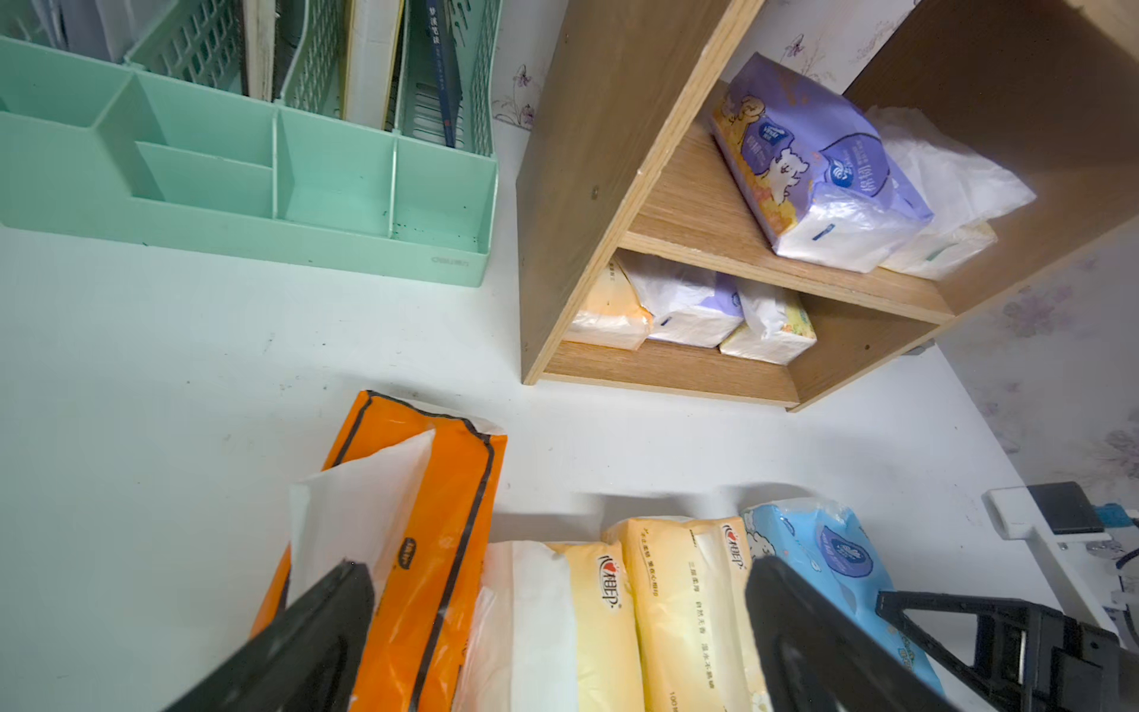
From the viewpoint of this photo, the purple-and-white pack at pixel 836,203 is 240 mm away.
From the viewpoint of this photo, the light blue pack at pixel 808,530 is 324 mm away.
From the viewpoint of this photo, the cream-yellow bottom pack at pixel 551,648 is 207 mm away.
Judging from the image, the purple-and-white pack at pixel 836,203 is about 166 mm long.
